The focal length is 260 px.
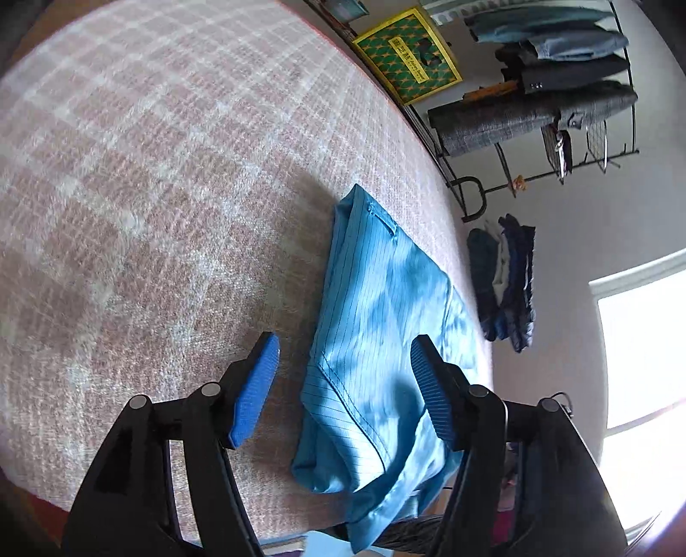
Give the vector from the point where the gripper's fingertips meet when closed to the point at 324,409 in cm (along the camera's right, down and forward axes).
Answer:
(-1.0, 4.2, 0.1)

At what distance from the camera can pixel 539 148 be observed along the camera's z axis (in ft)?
4.12

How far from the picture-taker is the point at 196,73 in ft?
0.48

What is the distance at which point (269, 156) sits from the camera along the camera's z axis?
0.621 ft

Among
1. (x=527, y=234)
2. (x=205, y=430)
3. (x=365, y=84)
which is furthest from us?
(x=527, y=234)

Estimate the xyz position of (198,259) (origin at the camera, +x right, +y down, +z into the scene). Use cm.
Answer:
(-8.2, -0.7, 13.4)

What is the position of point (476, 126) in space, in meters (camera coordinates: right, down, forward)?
(0.494, -0.536, 0.780)

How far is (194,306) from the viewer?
12.6cm

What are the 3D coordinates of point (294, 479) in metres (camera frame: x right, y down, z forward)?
(-0.032, 0.139, 0.134)

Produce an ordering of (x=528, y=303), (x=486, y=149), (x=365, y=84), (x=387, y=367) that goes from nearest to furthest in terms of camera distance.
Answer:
(x=387, y=367) < (x=365, y=84) < (x=528, y=303) < (x=486, y=149)

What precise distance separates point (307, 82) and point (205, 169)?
200 mm

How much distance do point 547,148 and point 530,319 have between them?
1139 millimetres

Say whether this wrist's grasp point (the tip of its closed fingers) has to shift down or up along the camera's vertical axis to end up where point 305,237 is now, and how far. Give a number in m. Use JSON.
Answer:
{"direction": "up", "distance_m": 0.061}

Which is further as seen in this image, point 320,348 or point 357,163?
point 357,163

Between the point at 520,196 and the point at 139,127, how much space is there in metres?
2.02

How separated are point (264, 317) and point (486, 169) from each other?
5.390 ft

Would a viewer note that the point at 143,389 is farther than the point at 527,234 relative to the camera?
No

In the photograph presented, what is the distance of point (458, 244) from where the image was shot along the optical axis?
0.58m

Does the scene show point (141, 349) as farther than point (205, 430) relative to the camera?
Yes

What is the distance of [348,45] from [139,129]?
912 mm

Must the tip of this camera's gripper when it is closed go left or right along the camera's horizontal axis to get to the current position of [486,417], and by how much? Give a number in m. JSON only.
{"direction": "right", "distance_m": 0.042}

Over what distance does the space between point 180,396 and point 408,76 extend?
1065mm

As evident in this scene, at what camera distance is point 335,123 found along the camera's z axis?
274 mm

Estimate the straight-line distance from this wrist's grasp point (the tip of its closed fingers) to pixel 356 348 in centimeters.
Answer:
3.9

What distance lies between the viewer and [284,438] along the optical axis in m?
0.14

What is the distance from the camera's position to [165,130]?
126 mm

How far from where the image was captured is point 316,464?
5.22 inches
